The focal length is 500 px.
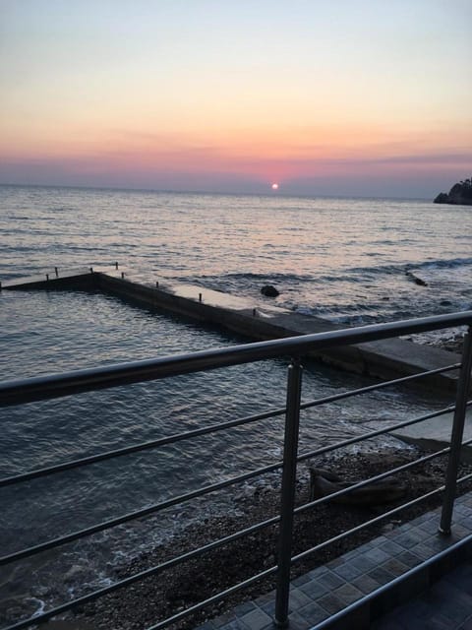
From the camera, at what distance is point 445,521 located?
8.43 ft

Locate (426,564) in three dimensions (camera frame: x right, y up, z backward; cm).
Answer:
(89, -116, -231)

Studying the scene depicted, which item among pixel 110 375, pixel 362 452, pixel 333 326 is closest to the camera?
pixel 110 375

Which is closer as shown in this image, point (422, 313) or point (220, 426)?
point (220, 426)

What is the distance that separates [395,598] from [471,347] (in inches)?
45.8

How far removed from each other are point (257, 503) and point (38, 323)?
12844 mm

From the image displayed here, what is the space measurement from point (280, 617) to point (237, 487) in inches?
197

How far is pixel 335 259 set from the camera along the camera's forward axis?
134ft

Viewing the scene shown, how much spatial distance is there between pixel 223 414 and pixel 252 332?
23.2ft

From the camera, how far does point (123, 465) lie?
7.54 metres

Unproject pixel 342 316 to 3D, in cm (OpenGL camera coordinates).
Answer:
(441, -6, -2048)

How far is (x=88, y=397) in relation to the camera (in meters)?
10.1

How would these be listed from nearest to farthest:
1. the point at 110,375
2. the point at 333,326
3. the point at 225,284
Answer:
1. the point at 110,375
2. the point at 333,326
3. the point at 225,284

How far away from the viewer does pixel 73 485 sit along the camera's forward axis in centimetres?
704

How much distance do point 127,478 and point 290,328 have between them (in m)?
8.79

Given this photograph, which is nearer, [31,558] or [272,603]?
[272,603]

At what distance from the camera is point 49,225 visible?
5838 cm

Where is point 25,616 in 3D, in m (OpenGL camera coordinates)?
(-1.94, -2.78, -4.56)

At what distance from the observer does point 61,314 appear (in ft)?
60.4

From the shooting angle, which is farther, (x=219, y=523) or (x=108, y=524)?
(x=219, y=523)

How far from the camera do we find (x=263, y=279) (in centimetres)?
3014

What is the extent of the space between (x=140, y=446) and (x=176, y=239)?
51.6 metres

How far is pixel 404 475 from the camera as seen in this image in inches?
264
